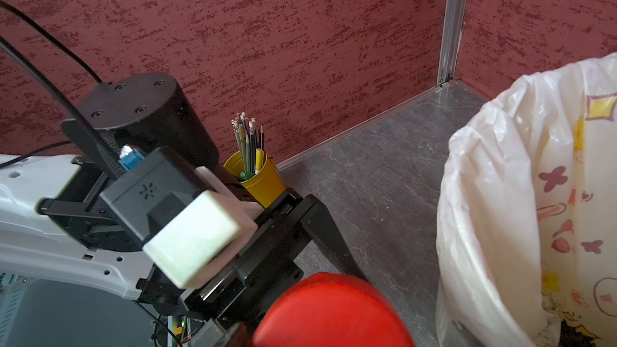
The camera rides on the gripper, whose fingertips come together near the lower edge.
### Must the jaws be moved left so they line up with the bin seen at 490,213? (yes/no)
No

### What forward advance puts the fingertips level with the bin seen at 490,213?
~9.6cm

